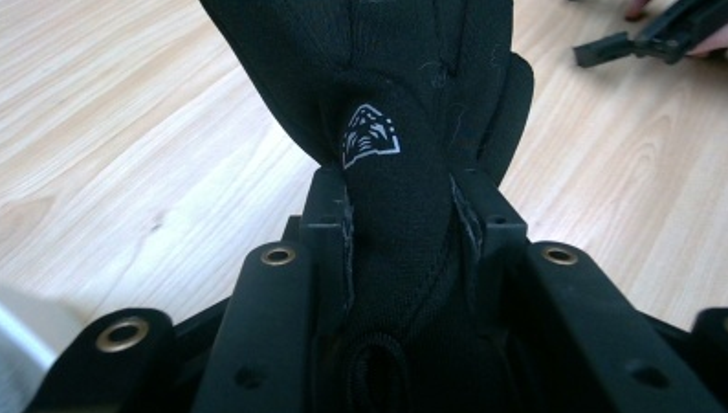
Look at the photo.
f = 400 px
Prompt: Looking at this photo, is the point at (591, 136) or the point at (110, 329) farther from where the picture was taken? Reply in plain English.
Response: The point at (591, 136) lies farther out.

Prompt: What's the camera depth reading for the point at (710, 248)? Reply in plain English.
Response: 0.294 meters from the camera.

Prompt: For this image, is the camera closer to the point at (6, 226) or not, when compared with the point at (672, 175)? Write 1 for yes and 0 for no.
Response: 1

Prompt: How far from the camera would you say the point at (695, 26) is? Reply in plain English.
Response: Roughly 0.286 meters.

Prompt: I'd like the distance from the camera to the point at (198, 33). Reply in plain English.
Response: The depth is 0.313 meters.

Prompt: I'd like to know the distance between the point at (110, 329) and the point at (695, 26). Reply in plain English.
Response: Around 0.391 meters.

